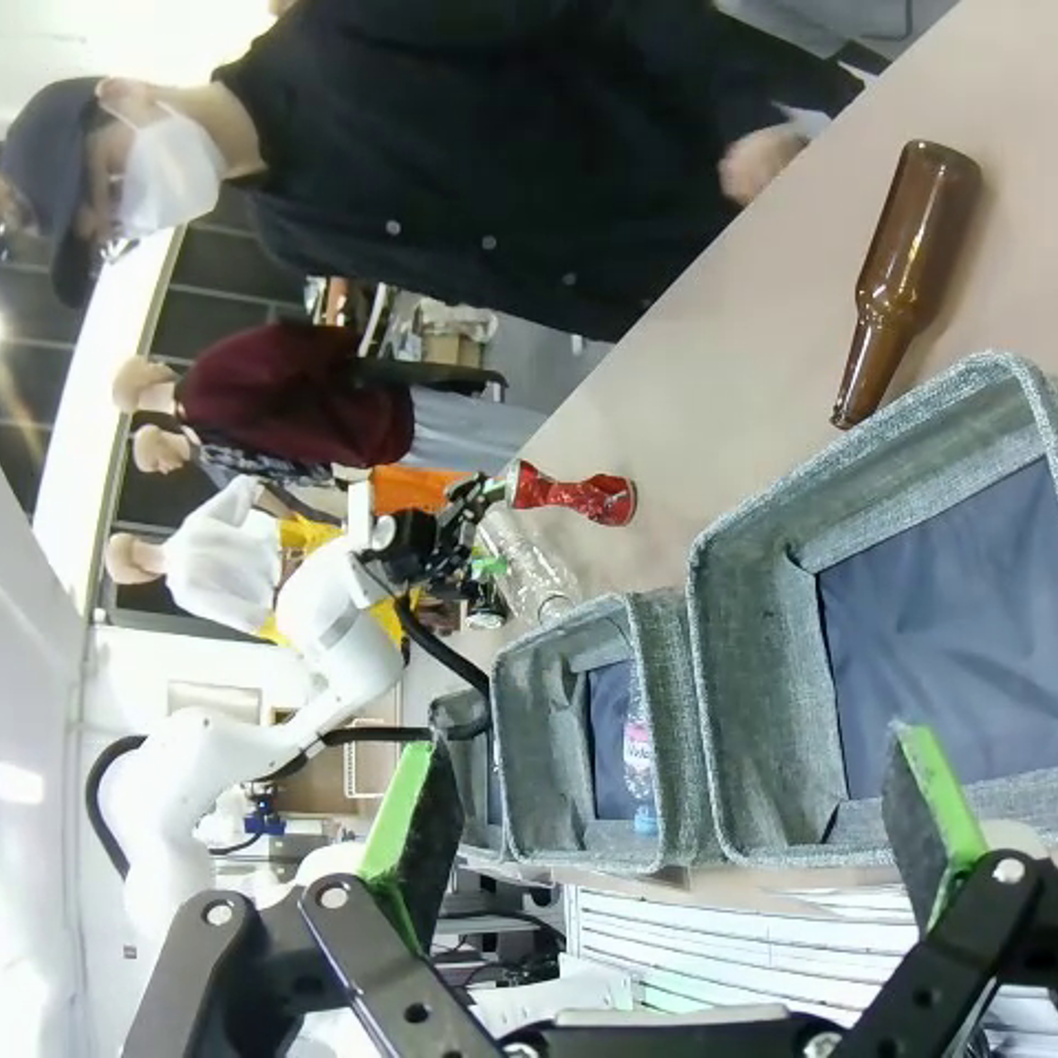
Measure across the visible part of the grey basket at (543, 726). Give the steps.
Actual size: about 22.9 cm
Edges: (578, 606), (617, 872)
Size in pixels = sqrt((617 - 578)^2 + (872 - 606)^2) = 269 px
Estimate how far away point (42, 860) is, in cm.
350.1
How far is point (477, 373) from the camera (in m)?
2.505
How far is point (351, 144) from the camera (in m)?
0.677
